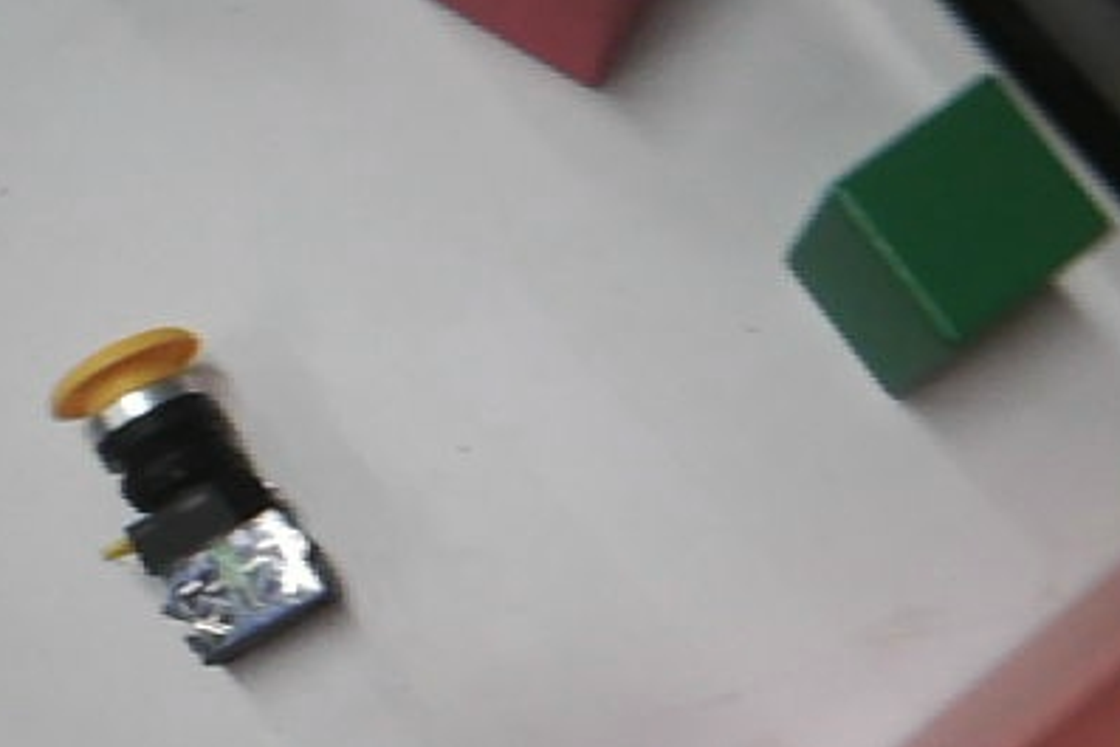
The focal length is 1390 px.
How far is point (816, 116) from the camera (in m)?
0.367
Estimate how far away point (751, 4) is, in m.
0.367
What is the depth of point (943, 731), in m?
0.334
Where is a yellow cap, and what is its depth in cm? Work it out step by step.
Position in the image: (162, 353)
Endpoints: (52, 404), (193, 333)
Size in the image = √((193 − 52)² + (404 − 333)²) = 158 px
True size ≈ 3.6 cm
Distance = focal length × true size / size in the image = 1390 × 3.6 / 158 = 31.7 cm
